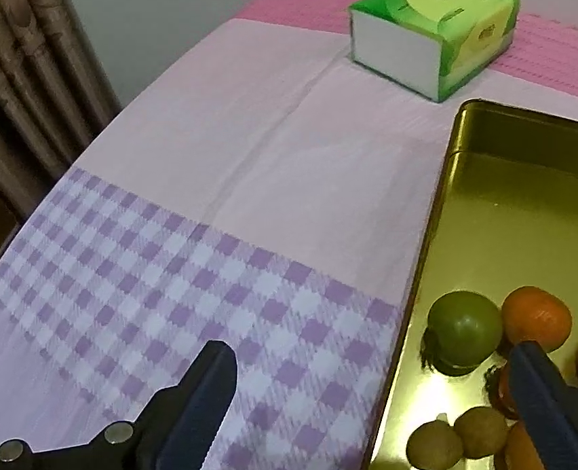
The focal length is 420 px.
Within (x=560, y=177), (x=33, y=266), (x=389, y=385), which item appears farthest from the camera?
(x=33, y=266)

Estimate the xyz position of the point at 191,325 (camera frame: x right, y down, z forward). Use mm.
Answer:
(-58, 52, 239)

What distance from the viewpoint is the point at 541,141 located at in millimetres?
235

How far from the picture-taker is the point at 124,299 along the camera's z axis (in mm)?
259

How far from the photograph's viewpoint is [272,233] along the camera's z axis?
0.26 meters

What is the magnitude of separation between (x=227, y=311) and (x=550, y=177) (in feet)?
0.75

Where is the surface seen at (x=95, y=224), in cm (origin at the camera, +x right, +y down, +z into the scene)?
(-15.1, -0.8, 30.2)

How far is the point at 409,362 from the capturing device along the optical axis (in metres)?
0.20

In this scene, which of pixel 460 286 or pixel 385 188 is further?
pixel 385 188

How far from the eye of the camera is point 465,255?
0.750 ft

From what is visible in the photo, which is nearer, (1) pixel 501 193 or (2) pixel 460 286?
(2) pixel 460 286

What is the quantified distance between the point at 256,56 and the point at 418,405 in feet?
1.13

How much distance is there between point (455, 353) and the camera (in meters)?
0.18

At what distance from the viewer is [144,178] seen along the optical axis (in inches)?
12.52

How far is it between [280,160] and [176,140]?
0.10 metres

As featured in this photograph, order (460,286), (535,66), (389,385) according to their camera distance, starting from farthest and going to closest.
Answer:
(535,66), (460,286), (389,385)

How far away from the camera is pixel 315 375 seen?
21.0 centimetres

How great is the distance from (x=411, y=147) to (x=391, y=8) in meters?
0.12

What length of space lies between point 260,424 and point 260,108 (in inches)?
9.63

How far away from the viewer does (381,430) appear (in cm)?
14.5

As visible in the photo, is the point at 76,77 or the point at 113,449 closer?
the point at 113,449

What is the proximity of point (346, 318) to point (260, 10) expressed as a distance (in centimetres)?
39.4

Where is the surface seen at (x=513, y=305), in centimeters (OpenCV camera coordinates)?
(10.7, 3.4, 17.9)
